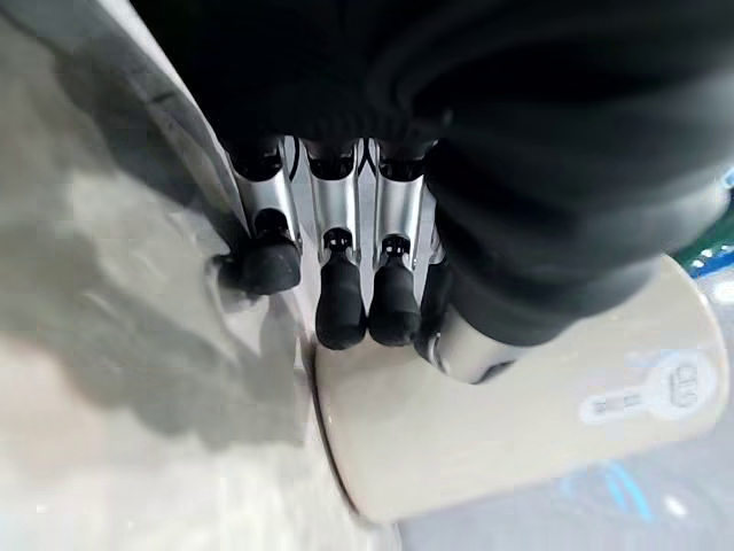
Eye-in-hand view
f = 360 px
Between the surface at (x=565, y=382) and the surface at (x=513, y=333), the object deeper in the scene is the surface at (x=565, y=382).
Out of the surface at (x=559, y=286) and the surface at (x=401, y=361), closest to the camera is the surface at (x=559, y=286).
The surface at (x=61, y=241) appears at a camera distance of 5.3 centimeters.
The surface at (x=173, y=172) lies at roughly 8.9 centimeters from the camera.
The 3D distance between the surface at (x=401, y=361) and the surface at (x=367, y=468) comes to 4.8 centimeters.
The scene depth at the surface at (x=367, y=468) is 15.2 centimeters.
